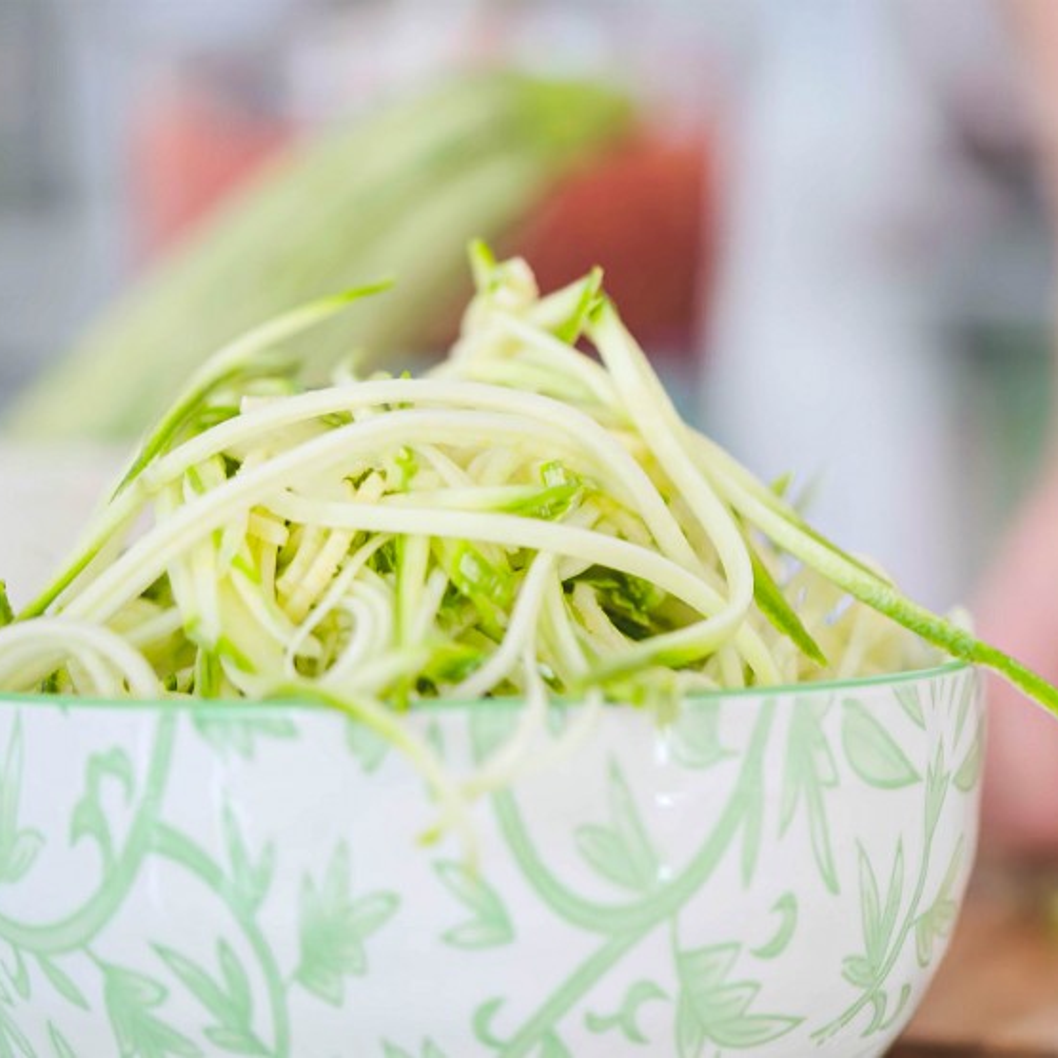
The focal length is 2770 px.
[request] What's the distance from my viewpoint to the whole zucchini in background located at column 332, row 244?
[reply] approximately 58.9 cm
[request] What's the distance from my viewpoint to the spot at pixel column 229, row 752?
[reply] approximately 32.8 cm
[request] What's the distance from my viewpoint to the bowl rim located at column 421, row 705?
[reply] approximately 32.8 cm
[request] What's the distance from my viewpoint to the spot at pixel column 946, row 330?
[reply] approximately 87.7 cm
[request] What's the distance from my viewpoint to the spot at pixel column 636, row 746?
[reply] approximately 33.1 cm
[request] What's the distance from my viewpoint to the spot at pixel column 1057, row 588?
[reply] approximately 58.0 cm
